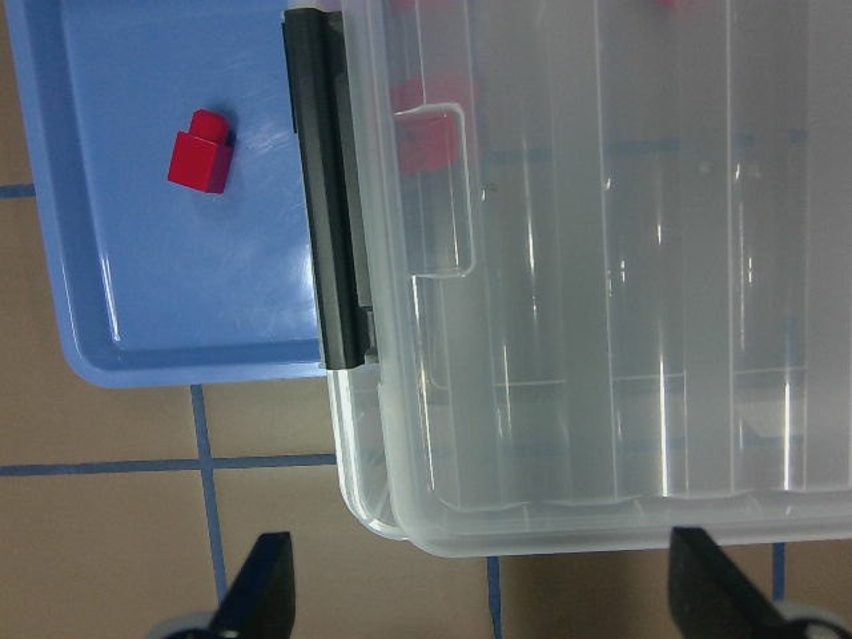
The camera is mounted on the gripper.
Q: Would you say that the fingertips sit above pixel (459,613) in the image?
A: yes
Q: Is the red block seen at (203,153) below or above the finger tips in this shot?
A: above
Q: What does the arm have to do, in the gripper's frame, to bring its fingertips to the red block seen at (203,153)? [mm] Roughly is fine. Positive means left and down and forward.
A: (+179, -146, +305)
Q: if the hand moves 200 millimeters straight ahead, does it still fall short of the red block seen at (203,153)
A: yes
